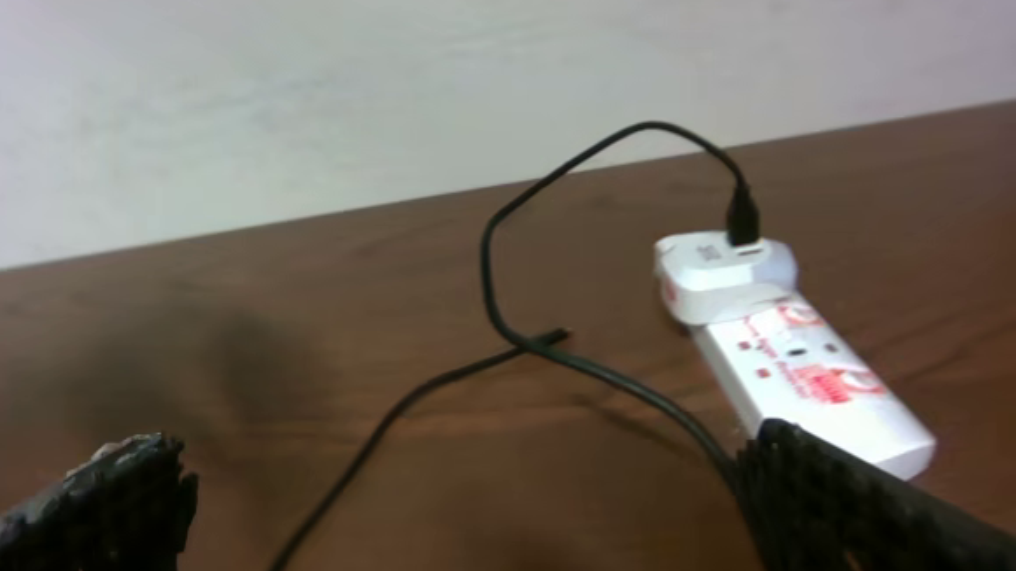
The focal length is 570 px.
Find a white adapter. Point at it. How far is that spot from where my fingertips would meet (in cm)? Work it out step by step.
Where the fingertips would meet: at (448, 484), depth ≈ 9.5 cm
White adapter: at (726, 281), depth ≈ 31.2 cm
Forward = object depth − fingertip depth = 31.2 − 9.5 = 21.7 cm
Right of the fingertips ≈ 15.2 cm
Down from the fingertips ≈ -3.2 cm
Total distance = √(forward² + right² + down²) = √(21.7² + 15.2² + (-3.2)²) = 26.7 cm
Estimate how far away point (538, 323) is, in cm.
39.7
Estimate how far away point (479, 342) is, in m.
0.39
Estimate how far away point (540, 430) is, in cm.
31.7
